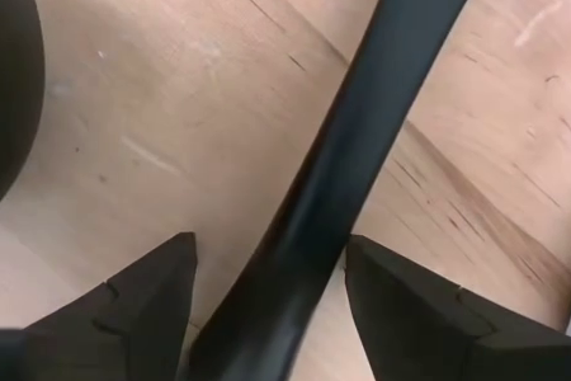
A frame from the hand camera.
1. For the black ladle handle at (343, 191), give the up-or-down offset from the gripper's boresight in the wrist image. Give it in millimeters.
19mm up
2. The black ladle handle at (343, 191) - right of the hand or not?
yes
